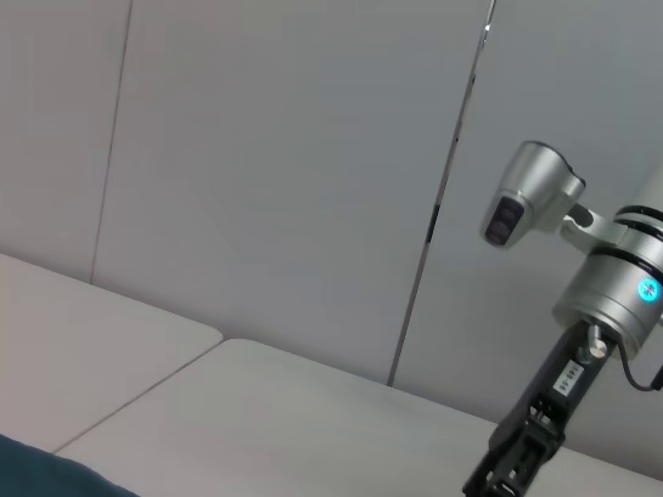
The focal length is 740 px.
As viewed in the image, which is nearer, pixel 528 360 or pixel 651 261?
pixel 651 261

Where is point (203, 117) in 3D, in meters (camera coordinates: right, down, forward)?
(-0.143, -0.148, 0.830)

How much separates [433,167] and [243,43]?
0.24 metres

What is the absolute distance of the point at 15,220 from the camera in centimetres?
92.2

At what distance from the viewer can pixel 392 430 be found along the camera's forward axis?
0.71 meters

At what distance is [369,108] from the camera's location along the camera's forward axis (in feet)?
2.56

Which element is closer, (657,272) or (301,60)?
(657,272)

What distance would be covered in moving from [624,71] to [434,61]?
17.8 cm

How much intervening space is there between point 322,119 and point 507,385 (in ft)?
1.14

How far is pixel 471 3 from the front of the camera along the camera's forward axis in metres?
0.74

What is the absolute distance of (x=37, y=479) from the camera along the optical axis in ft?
1.65

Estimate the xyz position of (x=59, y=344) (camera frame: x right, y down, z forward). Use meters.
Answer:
(-0.267, 0.095, 0.725)

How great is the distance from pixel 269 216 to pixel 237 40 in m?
0.19

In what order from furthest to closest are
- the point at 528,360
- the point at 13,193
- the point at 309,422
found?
the point at 13,193 → the point at 528,360 → the point at 309,422

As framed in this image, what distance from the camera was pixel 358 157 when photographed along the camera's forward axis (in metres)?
0.79

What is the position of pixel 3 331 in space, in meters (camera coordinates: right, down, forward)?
(-0.323, 0.081, 0.726)

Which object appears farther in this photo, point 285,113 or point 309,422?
point 285,113

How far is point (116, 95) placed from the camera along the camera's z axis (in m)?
0.85

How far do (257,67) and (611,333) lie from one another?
486mm

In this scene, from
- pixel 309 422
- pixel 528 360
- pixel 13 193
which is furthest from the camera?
pixel 13 193

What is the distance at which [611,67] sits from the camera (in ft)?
2.34

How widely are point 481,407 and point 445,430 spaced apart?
87 millimetres

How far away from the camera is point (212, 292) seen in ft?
2.85
